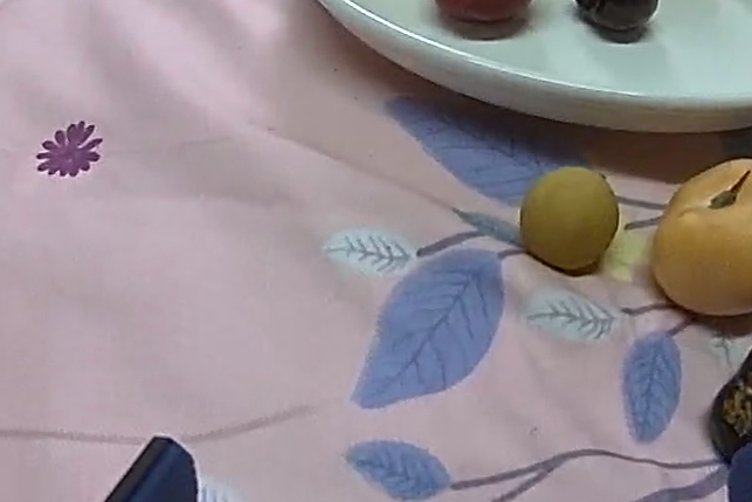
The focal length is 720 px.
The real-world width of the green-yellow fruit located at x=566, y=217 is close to 1.0 inches.
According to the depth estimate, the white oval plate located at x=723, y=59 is 10.1 inches from the camera.
